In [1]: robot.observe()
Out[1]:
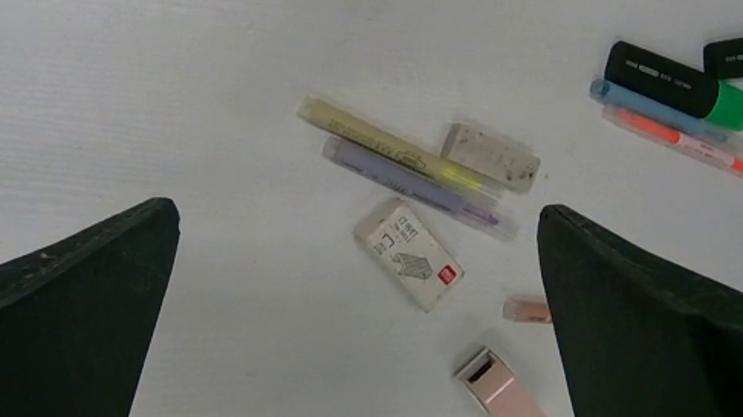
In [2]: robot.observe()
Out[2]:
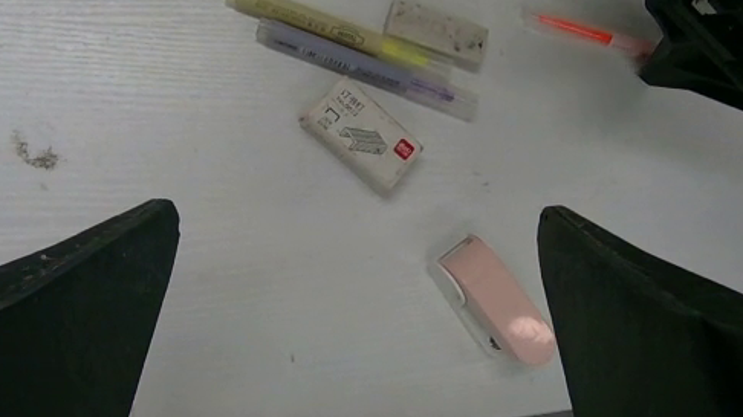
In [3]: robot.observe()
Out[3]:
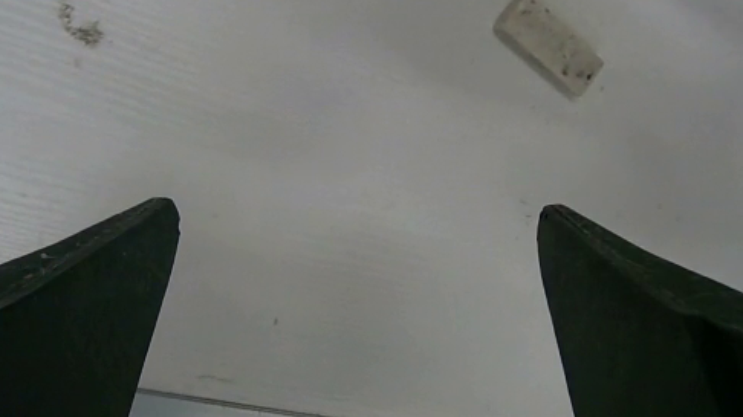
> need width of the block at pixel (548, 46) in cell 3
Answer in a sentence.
The block at pixel (548, 46) in cell 3 has a width of 2.4cm.
